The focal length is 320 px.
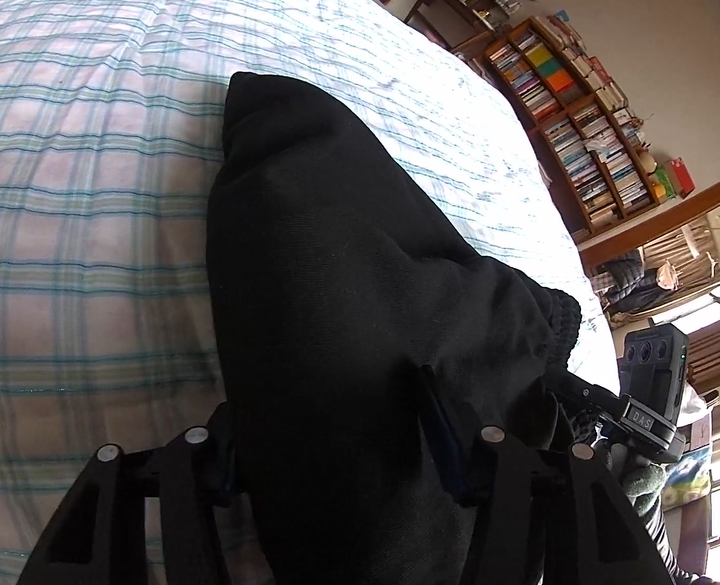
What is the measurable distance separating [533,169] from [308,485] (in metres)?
0.753

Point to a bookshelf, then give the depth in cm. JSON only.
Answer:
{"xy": [582, 120], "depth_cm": 151.4}

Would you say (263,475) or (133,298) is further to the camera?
(133,298)

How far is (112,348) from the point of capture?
88mm

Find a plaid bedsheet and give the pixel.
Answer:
(64, 208)

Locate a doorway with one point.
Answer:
(686,270)

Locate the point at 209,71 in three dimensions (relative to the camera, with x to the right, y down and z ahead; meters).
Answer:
(-0.098, -0.147, 0.157)

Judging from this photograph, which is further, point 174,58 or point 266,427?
point 174,58

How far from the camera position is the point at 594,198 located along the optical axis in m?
1.596

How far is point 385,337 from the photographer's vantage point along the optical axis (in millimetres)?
109

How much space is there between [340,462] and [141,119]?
0.176 meters

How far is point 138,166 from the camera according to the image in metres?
0.112

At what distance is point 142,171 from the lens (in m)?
0.113

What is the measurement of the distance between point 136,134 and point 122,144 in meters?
0.010

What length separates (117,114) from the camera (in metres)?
0.107

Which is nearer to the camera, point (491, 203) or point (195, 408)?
point (195, 408)

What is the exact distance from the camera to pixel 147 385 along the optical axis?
93mm

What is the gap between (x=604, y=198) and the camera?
5.065 ft

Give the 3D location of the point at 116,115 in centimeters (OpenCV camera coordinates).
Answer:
(-12.1, -9.0, 10.7)

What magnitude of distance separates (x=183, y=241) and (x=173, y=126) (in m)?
0.070
